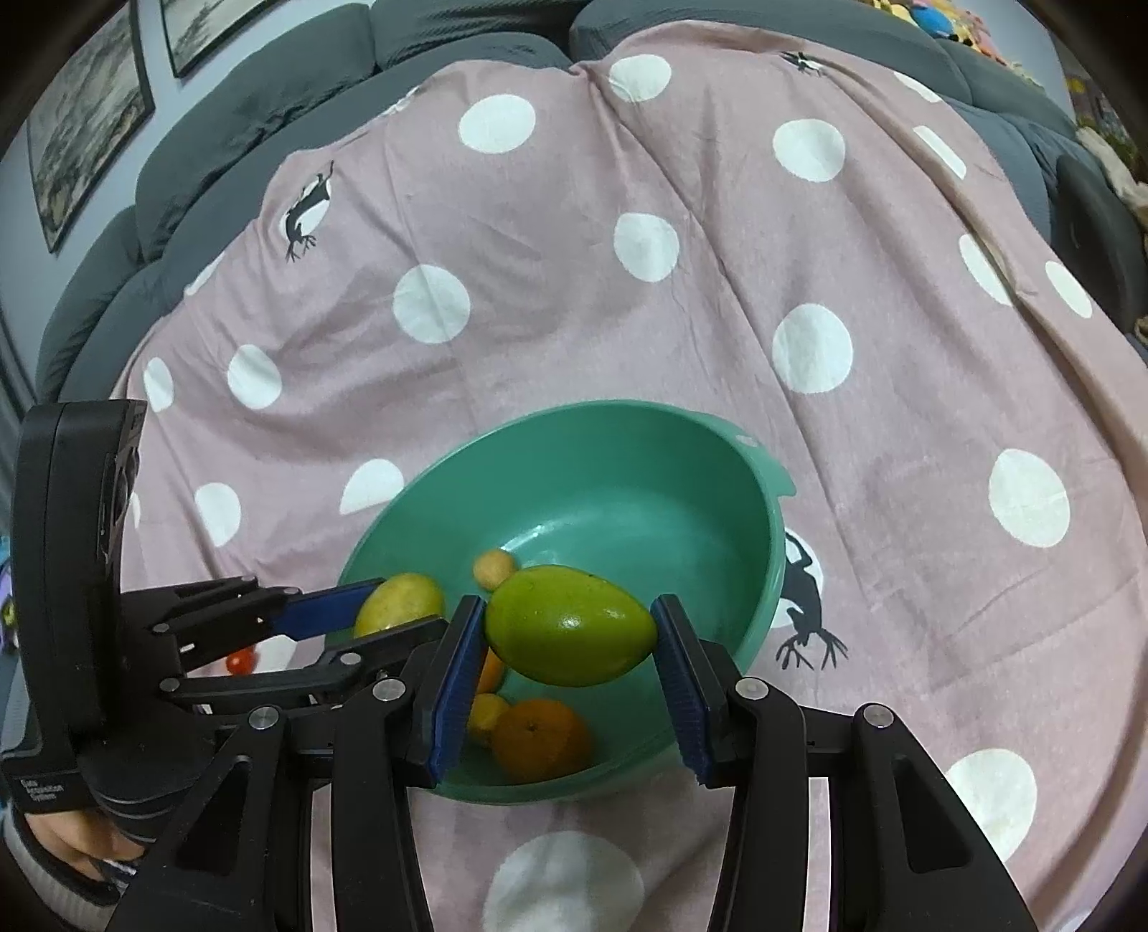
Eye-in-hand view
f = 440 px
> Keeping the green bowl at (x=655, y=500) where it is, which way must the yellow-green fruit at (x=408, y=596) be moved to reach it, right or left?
right
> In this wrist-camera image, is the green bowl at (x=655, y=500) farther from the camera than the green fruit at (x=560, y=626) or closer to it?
farther
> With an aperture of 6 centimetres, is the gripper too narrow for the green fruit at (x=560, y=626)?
no
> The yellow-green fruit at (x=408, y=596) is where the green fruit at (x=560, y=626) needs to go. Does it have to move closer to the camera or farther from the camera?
farther
